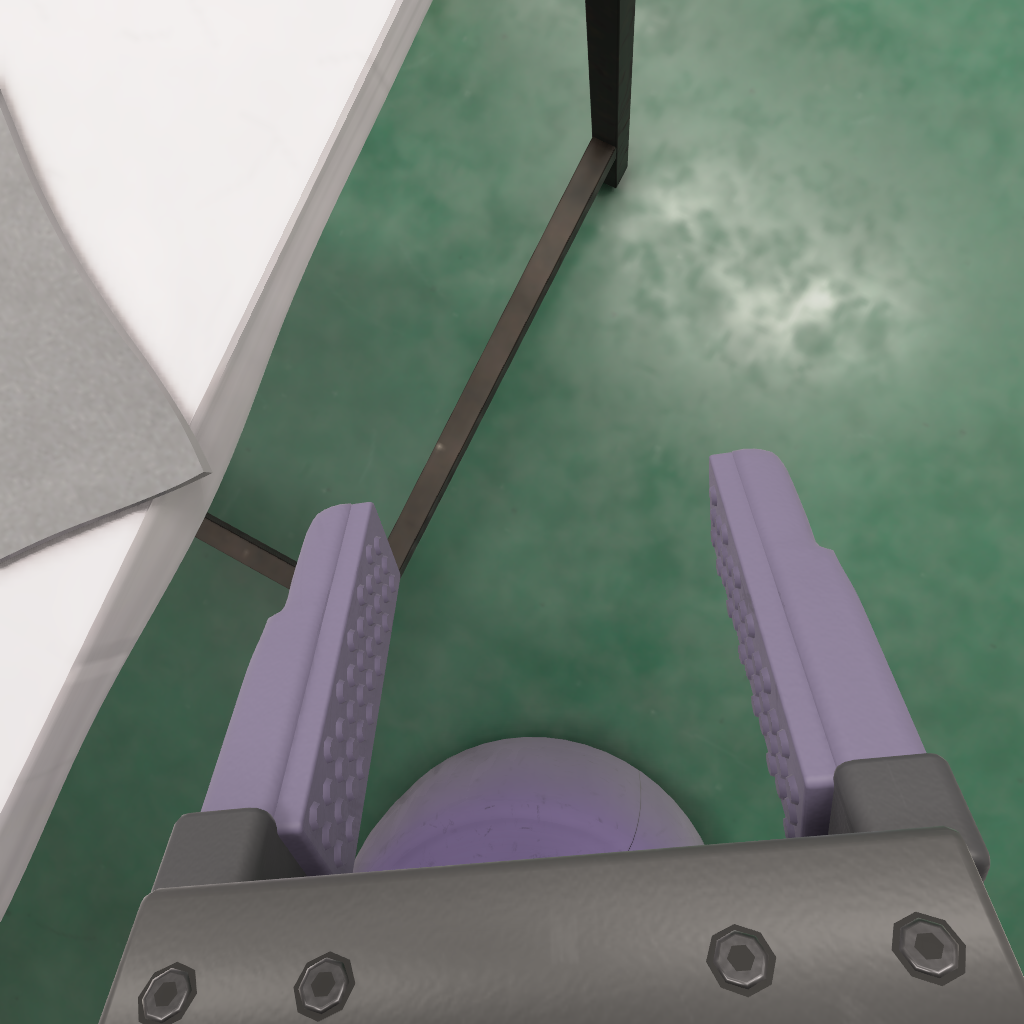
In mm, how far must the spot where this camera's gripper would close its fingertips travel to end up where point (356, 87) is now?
184

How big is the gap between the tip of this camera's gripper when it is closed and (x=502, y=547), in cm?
86.1

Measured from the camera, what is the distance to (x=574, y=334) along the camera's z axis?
3.205 feet

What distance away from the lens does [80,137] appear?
0.258m

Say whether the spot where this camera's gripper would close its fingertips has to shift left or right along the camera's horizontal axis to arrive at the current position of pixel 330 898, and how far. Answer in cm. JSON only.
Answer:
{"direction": "left", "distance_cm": 2.0}

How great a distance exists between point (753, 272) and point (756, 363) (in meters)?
0.106

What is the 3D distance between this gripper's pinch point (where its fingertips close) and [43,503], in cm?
19.6

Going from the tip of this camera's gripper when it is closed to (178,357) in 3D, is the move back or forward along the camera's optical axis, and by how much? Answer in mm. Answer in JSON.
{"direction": "forward", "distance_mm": 125}

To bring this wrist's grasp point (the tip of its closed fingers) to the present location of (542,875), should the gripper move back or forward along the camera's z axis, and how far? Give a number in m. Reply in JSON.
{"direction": "back", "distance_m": 0.064}

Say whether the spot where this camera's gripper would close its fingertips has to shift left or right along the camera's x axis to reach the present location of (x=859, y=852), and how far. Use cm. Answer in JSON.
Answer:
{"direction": "right", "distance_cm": 2.2}

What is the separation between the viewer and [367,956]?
64 millimetres

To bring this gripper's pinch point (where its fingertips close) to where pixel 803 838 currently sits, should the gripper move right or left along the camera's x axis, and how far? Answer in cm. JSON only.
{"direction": "right", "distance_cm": 1.8}

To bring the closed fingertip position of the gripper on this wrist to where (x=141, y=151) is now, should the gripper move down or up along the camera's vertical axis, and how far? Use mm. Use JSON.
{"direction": "up", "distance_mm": 113}

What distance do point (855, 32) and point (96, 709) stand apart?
1.043 metres

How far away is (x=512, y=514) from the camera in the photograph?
3.242 feet

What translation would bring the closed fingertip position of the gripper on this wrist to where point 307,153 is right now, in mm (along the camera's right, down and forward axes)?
(-67, -110, 119)

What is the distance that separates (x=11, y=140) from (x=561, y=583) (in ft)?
2.573

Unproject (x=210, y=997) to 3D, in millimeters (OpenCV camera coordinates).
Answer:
(-24, 38, 64)

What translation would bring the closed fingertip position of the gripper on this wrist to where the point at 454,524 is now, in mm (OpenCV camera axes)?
(-75, 14, 867)

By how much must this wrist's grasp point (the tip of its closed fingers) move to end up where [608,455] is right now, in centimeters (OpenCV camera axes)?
(10.9, -6.8, 84.3)
